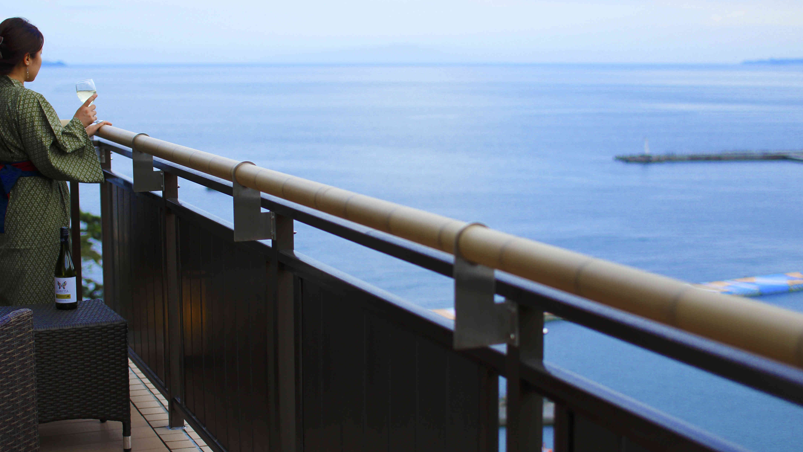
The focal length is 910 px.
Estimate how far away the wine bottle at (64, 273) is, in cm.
360.5
